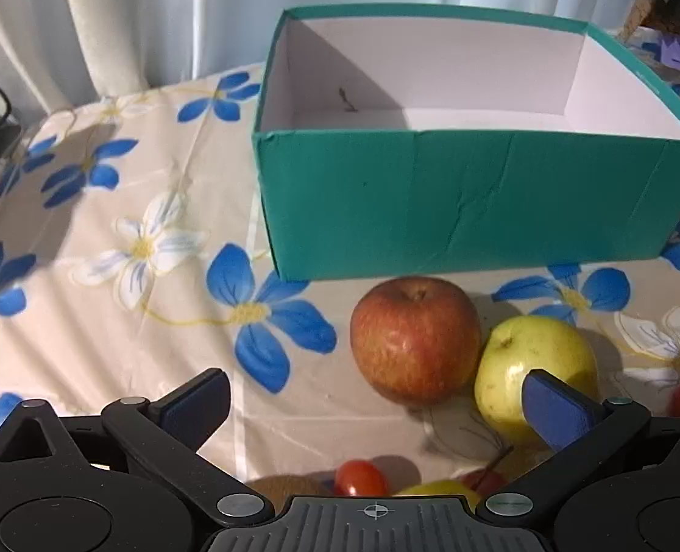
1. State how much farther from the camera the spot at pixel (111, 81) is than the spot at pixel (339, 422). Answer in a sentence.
Along the viewing axis, the spot at pixel (111, 81) lies beyond the spot at pixel (339, 422) by 22.0cm.
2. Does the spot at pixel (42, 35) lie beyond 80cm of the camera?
No.
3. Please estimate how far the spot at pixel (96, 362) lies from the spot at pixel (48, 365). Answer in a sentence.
The spot at pixel (96, 362) and the spot at pixel (48, 365) are 3.9cm apart.
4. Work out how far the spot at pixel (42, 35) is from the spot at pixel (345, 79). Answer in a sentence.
Between the spot at pixel (42, 35) and the spot at pixel (345, 79), the distance is 37.4cm.
